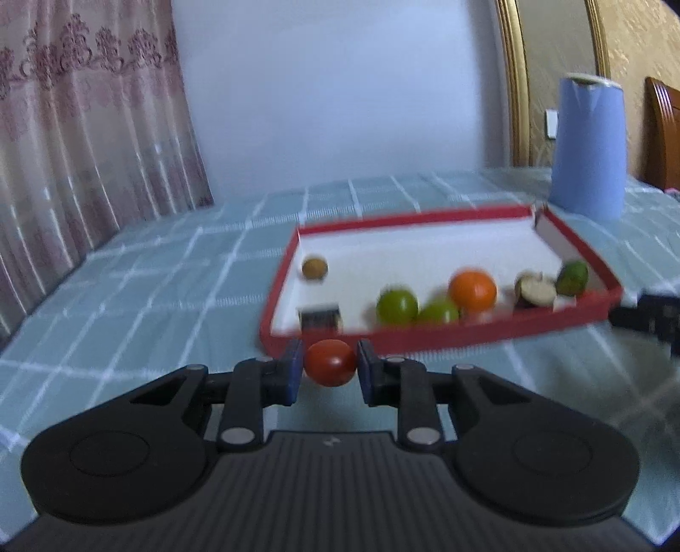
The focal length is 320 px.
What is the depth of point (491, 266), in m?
0.306
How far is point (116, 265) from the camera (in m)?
0.461
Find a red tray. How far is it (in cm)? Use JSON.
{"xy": [425, 338], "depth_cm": 21.1}
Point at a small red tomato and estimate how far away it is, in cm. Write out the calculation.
Pixel: (330, 362)
Edges: (330, 339), (330, 387)
Size in the image = 387 - 339 = 48 px
Real size: about 2.2 cm
Depth = focal length * real size / size in the image = 320 * 2.2 / 48 = 14.7 cm
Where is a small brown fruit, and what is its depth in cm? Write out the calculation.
Pixel: (315, 268)
Edges: (301, 269), (327, 269)
Size in the image = 327 - 301 = 26 px
Real size: about 2.6 cm
Depth = focal length * real size / size in the image = 320 * 2.6 / 26 = 32.0 cm
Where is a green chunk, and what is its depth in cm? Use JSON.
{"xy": [573, 278], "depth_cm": 22.5}
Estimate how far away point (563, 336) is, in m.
0.206
